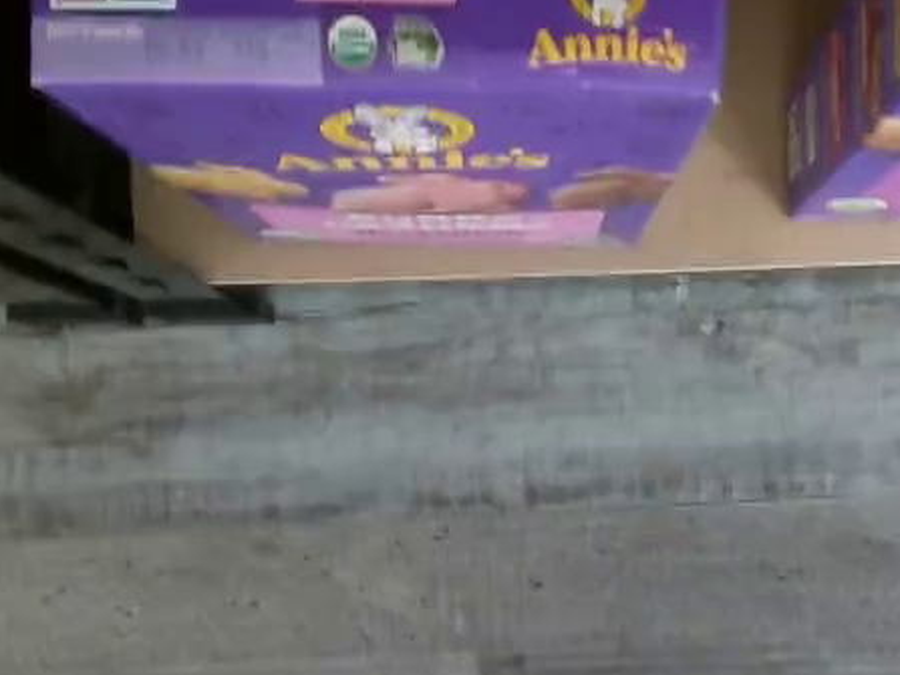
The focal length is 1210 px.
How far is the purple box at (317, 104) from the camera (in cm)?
25.0
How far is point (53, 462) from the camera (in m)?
0.512
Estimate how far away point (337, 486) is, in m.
0.512
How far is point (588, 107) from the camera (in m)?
0.257
